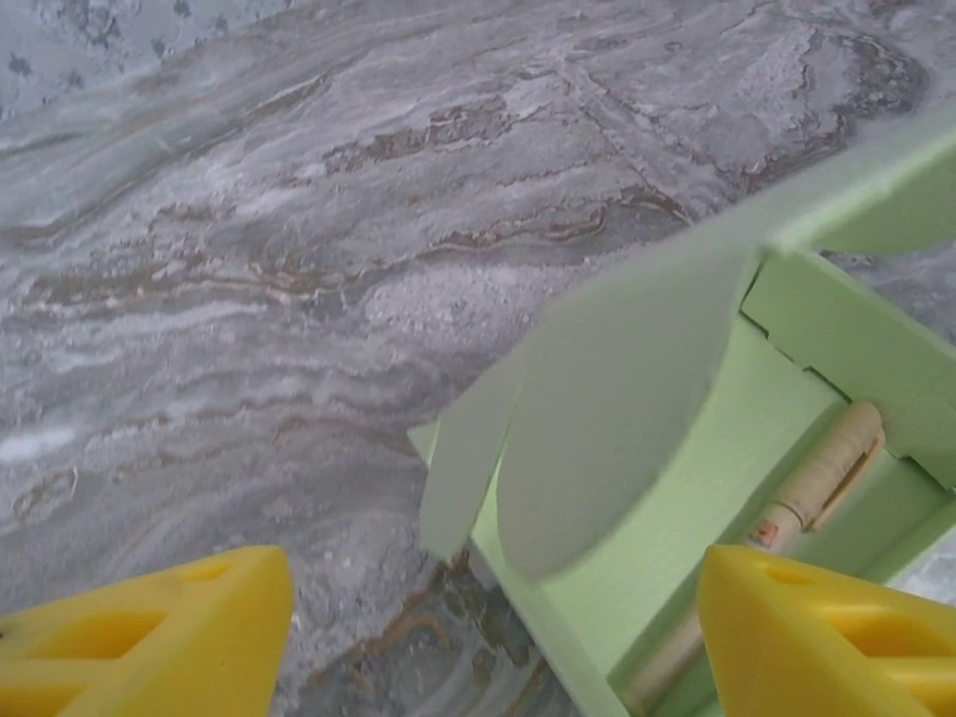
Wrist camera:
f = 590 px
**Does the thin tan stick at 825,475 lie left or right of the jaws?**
right

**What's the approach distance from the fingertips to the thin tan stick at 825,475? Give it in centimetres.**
8.9 centimetres

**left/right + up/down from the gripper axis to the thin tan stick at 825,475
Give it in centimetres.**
11.0 centimetres to the right / 4.6 centimetres down

